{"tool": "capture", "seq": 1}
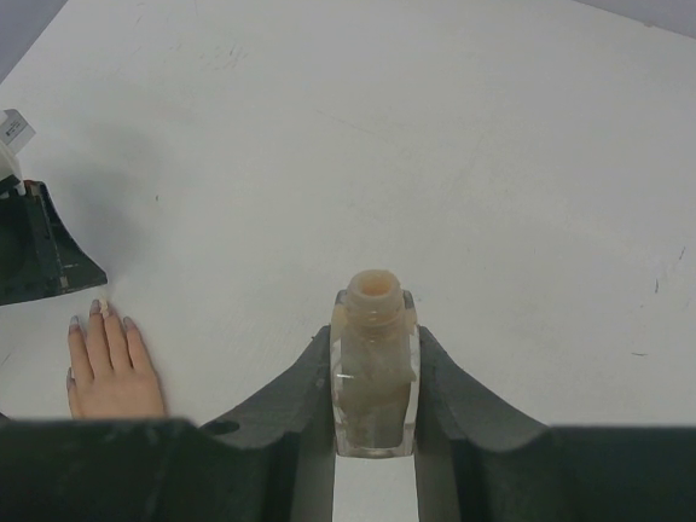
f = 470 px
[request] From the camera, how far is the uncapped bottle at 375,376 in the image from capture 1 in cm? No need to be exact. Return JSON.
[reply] {"result_cm": 11}
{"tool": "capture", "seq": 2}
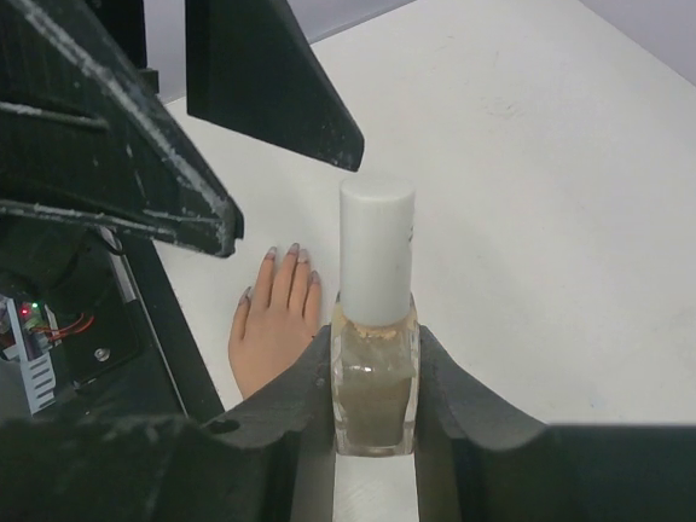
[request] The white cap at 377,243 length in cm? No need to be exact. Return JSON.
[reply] {"result_cm": 3}
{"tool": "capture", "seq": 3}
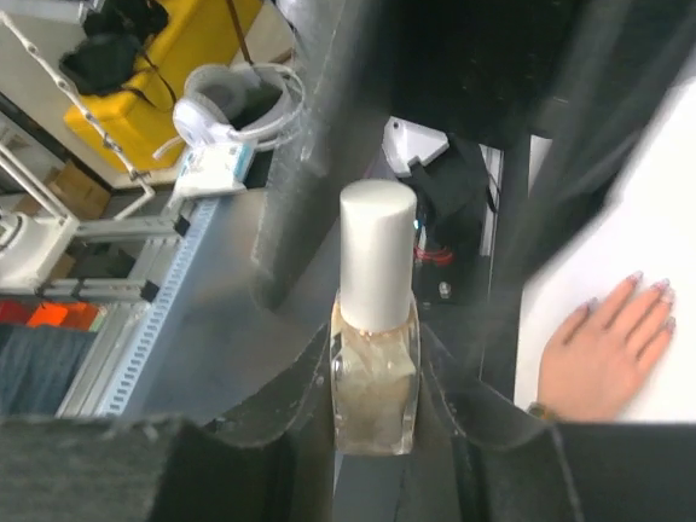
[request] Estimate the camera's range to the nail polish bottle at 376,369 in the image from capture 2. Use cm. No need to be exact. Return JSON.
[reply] {"result_cm": 11}
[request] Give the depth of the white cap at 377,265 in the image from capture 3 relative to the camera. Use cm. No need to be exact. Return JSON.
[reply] {"result_cm": 10}
